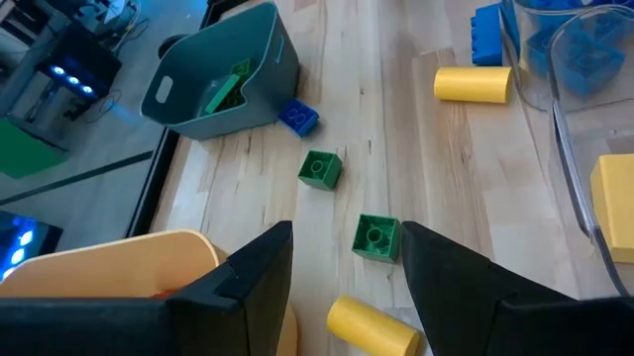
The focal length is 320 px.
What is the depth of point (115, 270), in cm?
27.9
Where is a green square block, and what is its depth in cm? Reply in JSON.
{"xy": [320, 171], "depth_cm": 31.7}
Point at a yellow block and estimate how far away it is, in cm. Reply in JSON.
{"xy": [612, 173], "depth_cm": 19.6}
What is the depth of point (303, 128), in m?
0.354
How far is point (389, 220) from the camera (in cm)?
25.9
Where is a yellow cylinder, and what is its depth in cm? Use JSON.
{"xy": [463, 83], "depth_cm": 28.3}
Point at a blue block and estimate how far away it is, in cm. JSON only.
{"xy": [298, 117], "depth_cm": 36.8}
